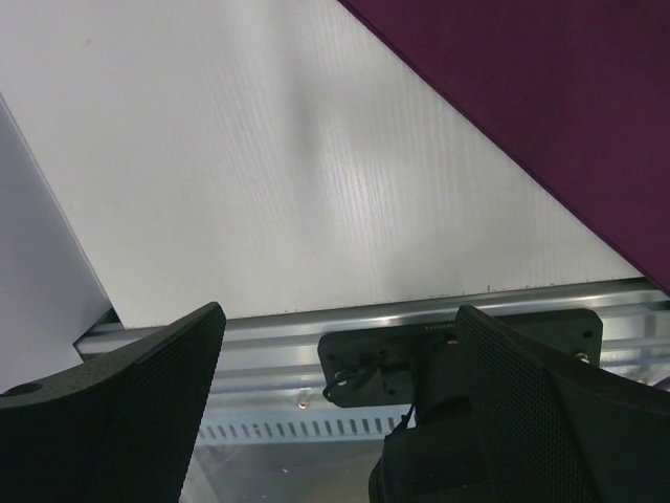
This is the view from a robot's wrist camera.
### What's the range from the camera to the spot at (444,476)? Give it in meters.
0.186 meters

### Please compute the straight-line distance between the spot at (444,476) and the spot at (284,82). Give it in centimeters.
22.2 centimeters

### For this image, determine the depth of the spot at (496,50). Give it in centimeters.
21.4 centimeters

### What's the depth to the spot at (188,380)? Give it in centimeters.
11.5 centimeters

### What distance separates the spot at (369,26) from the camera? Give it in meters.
0.217 meters

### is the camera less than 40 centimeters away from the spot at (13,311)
yes

